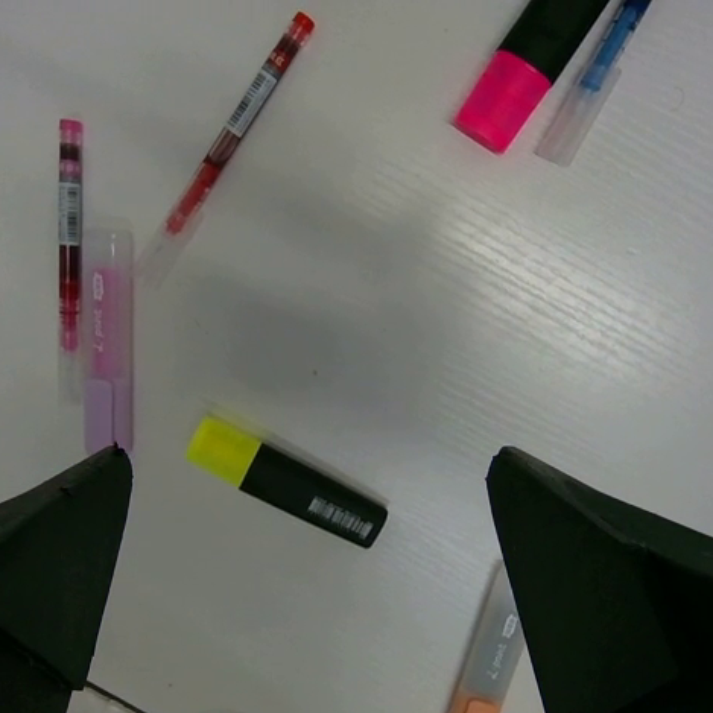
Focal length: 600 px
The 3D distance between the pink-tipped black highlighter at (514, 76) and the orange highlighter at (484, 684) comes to 29.2 cm.
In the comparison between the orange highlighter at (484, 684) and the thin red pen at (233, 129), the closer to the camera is the thin red pen.
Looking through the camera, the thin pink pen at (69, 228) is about 29.0 cm away.
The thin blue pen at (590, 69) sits 24.6 cm from the camera.
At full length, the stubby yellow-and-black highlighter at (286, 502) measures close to 10.3 cm.
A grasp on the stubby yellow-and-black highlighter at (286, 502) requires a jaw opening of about 2.6 cm.
